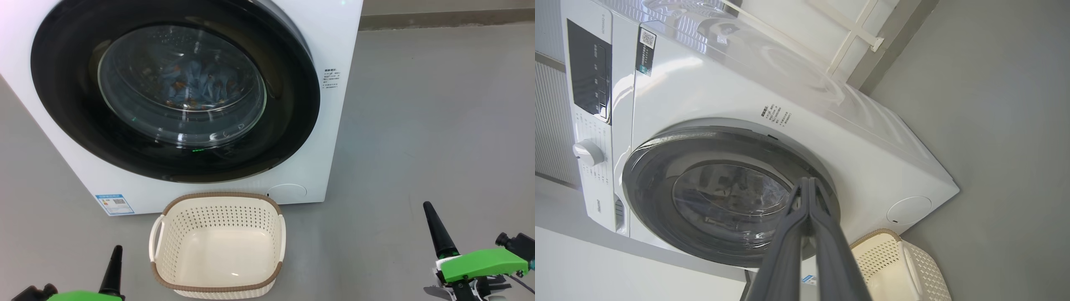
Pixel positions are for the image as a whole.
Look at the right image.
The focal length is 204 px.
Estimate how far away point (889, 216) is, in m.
0.48
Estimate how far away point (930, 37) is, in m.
0.79
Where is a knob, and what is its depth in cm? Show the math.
Location: (588, 153)
Endpoints: (582, 140), (594, 165)
Apparent span = √((594 - 582)² + (165 - 140)²) = 28 px
Actual span ≈ 5.1 cm
Distance from the camera = focal length × actual span / apparent span = 204 × 5.1 / 28 = 37.2 cm
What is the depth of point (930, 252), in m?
0.46
